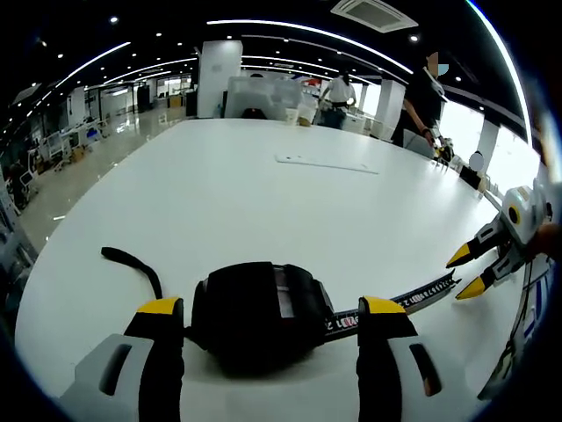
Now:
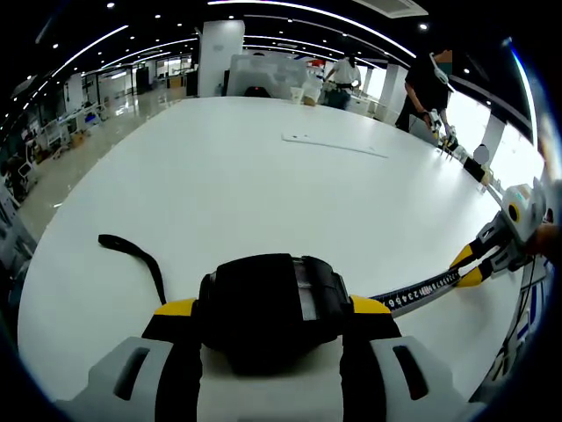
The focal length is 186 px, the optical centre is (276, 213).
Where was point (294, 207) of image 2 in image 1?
[287, 225]
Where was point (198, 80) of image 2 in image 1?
[197, 100]
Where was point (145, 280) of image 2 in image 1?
[145, 290]
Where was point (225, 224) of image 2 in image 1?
[220, 241]
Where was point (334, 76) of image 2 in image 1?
[329, 94]
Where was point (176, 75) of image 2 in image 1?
[176, 94]
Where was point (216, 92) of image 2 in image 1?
[215, 113]
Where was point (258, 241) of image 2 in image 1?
[252, 256]
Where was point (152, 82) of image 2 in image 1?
[152, 101]
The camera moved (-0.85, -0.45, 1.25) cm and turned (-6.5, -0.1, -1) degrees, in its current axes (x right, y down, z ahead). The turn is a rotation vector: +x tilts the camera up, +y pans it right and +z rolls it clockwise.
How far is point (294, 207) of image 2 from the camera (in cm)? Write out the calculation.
Match in image 1: (287, 225)
Lens distortion: small
With the camera's turn undone = (287, 225) rotated by (6.5, 0.1, 1) degrees = (287, 204)
Parallax in x = 287 − 294 = -7 px, too small to triangulate
Estimated depth ≈ 23.7 cm
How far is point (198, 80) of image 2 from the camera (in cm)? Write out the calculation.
Match in image 1: (197, 100)
Lens distortion: too large to triangulate
Estimated depth ≈ 361.0 cm
